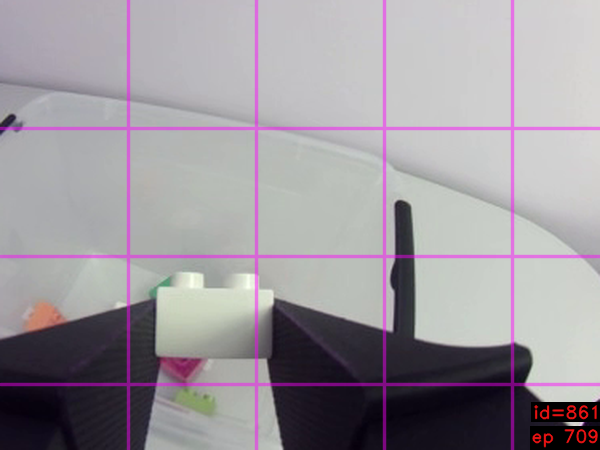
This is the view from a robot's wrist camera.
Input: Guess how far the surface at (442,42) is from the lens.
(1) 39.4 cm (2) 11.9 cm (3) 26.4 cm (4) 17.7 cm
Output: (1) 39.4 cm
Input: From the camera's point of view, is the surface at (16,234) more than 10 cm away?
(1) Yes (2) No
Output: (1) Yes
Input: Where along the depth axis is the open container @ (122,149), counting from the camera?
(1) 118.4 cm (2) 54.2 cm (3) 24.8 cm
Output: (3) 24.8 cm
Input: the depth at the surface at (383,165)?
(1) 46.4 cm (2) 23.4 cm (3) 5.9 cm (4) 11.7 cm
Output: (2) 23.4 cm
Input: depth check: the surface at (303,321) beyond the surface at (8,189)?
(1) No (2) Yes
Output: (1) No
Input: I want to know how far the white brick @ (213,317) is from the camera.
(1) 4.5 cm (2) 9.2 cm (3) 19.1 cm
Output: (2) 9.2 cm
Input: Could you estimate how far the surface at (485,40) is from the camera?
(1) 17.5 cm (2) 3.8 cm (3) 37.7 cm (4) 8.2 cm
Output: (3) 37.7 cm
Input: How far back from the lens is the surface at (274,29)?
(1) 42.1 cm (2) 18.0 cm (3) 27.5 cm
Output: (1) 42.1 cm
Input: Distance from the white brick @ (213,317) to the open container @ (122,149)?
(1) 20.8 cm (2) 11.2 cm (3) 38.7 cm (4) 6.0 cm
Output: (1) 20.8 cm
